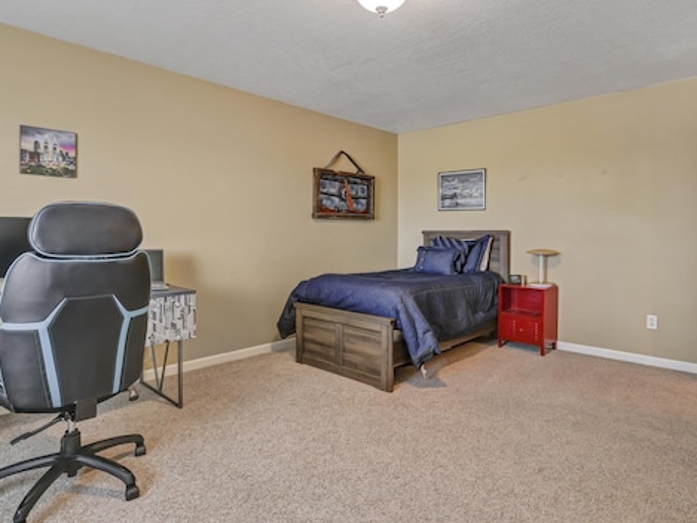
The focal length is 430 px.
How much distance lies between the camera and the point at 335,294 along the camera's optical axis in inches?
142

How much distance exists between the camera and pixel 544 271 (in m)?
4.33

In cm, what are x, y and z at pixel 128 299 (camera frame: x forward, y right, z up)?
(186, -92, -16)

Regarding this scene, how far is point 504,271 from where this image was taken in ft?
15.0

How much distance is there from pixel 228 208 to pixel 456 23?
92.9 inches

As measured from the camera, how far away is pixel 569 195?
13.6ft

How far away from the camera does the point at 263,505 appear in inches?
71.8

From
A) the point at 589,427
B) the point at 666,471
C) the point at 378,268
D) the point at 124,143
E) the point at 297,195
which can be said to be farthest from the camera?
the point at 378,268

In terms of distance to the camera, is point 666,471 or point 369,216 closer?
point 666,471

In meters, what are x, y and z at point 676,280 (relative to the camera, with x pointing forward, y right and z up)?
(3.57, 2.78, -0.16)

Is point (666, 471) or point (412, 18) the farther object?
point (412, 18)

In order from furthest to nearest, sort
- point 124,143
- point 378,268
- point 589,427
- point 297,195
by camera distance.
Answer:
point 378,268 > point 297,195 > point 124,143 > point 589,427

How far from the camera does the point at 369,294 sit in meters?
3.34

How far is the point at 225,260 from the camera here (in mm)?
3877

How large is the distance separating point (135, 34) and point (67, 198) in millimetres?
1180

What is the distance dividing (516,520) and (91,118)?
3.51 m

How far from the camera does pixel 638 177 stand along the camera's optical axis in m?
3.73

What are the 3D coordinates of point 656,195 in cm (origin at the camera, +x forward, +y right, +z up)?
(364, 266, 57)

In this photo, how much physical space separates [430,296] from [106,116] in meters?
2.75

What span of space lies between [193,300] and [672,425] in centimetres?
305

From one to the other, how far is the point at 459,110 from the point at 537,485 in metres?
3.66

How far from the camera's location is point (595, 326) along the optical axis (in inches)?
158

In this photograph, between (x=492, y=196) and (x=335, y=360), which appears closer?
(x=335, y=360)
